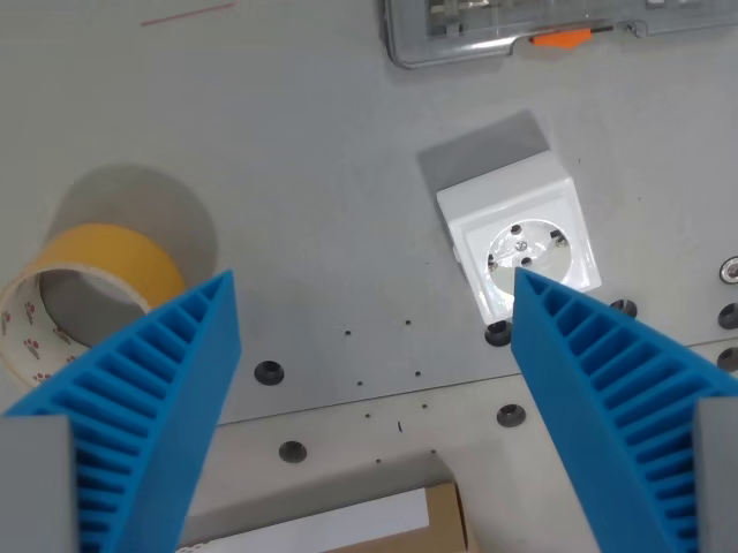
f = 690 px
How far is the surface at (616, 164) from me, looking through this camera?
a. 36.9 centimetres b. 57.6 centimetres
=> a.
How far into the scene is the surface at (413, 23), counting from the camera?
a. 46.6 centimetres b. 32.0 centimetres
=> b.
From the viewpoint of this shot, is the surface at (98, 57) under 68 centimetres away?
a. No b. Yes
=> b.
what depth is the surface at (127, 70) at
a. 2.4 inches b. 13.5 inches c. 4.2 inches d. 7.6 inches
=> b.
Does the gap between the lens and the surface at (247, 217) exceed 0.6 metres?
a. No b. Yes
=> a.
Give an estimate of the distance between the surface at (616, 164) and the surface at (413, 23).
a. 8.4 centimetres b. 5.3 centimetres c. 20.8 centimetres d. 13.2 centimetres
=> d.
